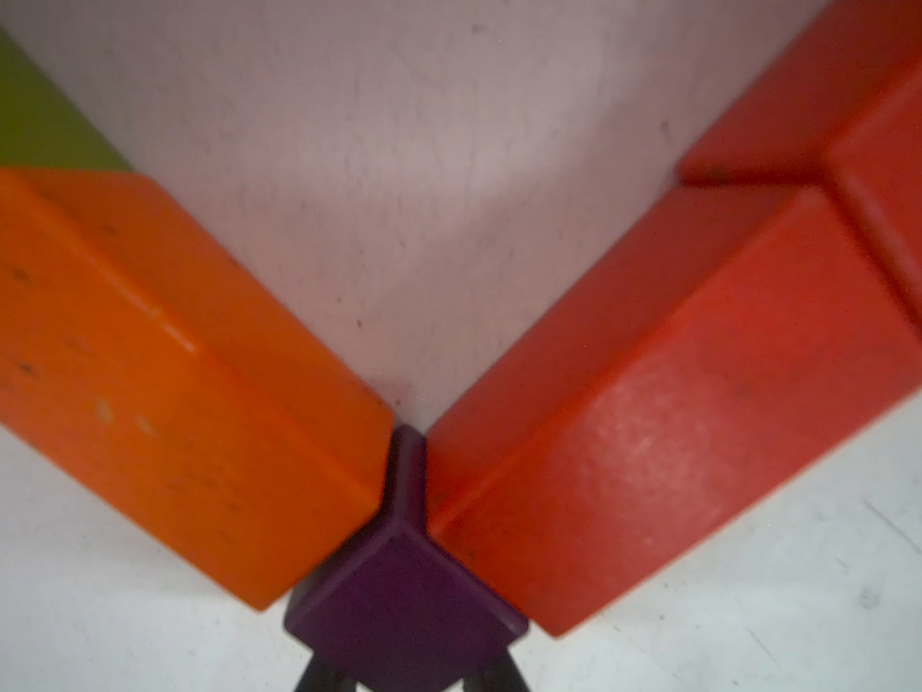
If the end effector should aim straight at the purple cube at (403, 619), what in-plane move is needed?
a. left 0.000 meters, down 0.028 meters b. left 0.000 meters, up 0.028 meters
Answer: b
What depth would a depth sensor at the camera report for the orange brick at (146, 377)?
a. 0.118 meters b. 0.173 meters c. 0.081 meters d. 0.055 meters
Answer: d
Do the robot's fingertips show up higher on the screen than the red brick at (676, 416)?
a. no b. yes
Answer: a
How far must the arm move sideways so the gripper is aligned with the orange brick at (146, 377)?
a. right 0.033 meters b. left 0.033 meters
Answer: b
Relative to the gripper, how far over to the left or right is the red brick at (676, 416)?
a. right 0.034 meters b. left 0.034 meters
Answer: a
